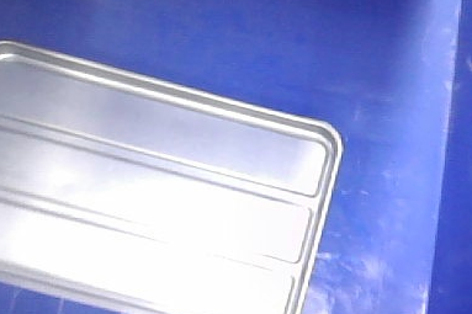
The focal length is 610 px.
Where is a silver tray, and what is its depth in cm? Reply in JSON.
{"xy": [126, 189], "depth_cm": 36.1}
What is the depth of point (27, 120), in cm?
34.6
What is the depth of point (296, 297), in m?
0.340
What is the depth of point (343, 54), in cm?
40.3
